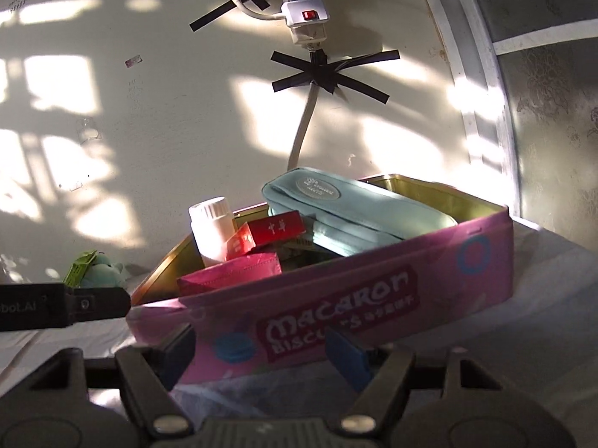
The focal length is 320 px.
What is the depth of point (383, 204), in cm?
29.9
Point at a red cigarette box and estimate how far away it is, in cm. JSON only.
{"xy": [274, 228], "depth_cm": 29.3}
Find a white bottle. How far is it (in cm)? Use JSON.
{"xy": [212, 228], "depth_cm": 34.1}
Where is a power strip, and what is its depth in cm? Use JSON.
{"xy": [302, 15], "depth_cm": 36.4}
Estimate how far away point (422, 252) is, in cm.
17.8
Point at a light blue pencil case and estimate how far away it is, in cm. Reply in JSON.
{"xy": [351, 215], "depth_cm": 29.3}
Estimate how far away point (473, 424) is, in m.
0.048
